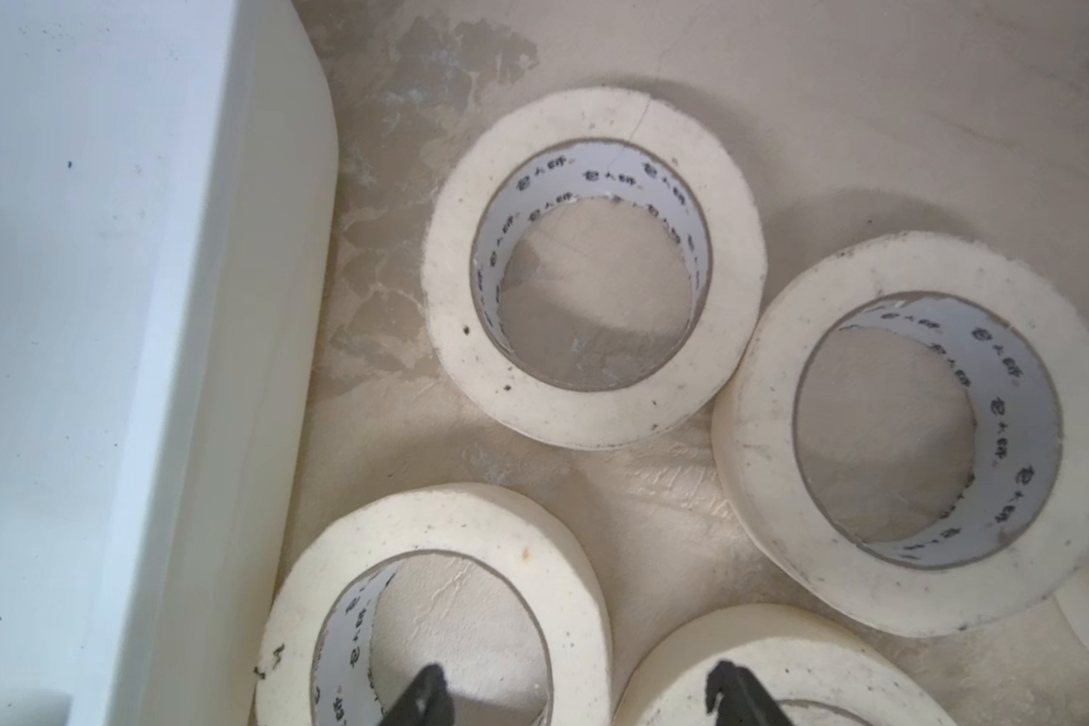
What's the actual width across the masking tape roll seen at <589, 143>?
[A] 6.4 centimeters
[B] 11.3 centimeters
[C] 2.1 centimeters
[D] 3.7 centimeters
B
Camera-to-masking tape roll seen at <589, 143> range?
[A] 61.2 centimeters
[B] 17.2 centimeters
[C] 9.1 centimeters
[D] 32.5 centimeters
B
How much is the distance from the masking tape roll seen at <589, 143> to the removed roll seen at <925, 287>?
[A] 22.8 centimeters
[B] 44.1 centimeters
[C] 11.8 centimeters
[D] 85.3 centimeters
C
